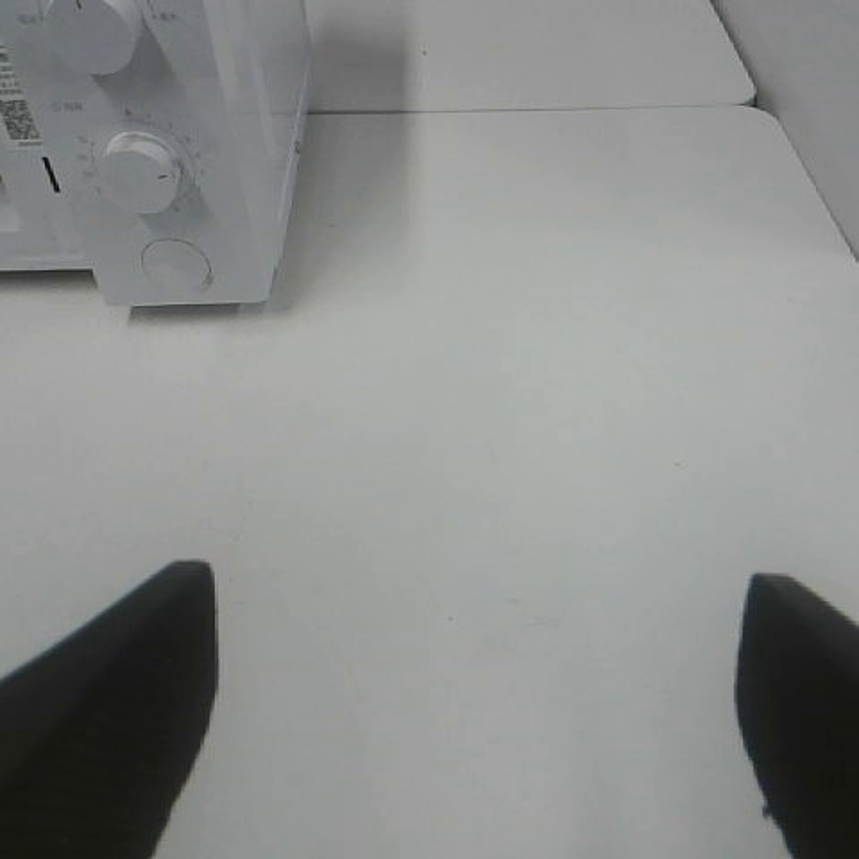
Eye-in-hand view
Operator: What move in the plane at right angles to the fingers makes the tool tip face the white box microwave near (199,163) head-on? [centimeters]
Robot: Left by 13.3 cm, up by 2.1 cm
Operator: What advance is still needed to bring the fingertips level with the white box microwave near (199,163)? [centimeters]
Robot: 35.4 cm
